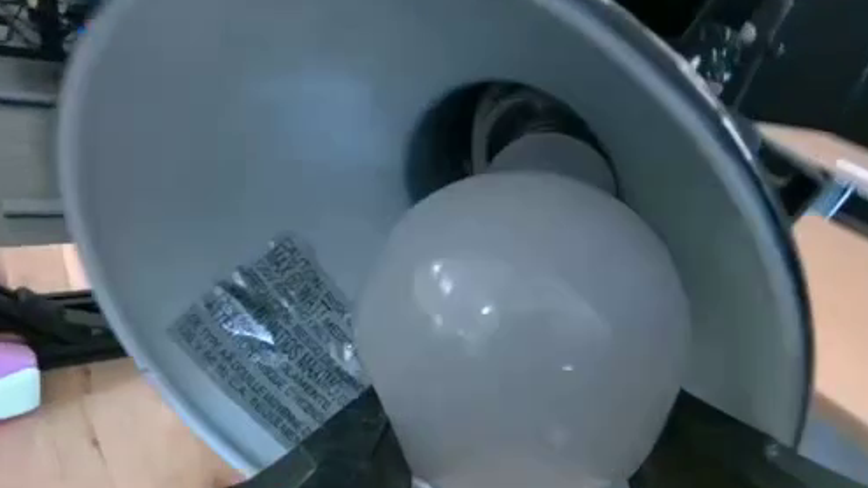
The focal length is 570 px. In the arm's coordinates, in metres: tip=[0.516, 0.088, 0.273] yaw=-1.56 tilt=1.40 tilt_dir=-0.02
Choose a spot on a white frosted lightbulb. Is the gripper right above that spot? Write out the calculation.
White frosted lightbulb: at (522, 343)
Going straight down, the gripper lands at: (525, 399)
Offset right in the picture ≈ -0.009 m
Offset up in the picture ≈ -0.023 m, ignoring height (the point only appears above the landing spot because of the viewpoint)
Picture right, in the arm's axes = (cos(yaw), sin(yaw)) = (cos(-1.56), sin(-1.56)) = (0.011, -1.000)
Picture up, in the arm's axes = (-sin(yaw), cos(yaw)) = (1.000, 0.011)
Move = offset right * picture right + offset up * picture up = -0.009 * (0.011, -1.000) + (-0.023) * (1.000, 0.011) = (-0.023, 0.009) m
New position = tip + move = (0.516, 0.088) + (-0.023, 0.009) = (0.493, 0.097) m
Distance to move = sqrt((-0.023)^2 + 0.009^2) = 0.025 m
Lined up (within 0.02 m)? 0.025 >= 0.02, so no
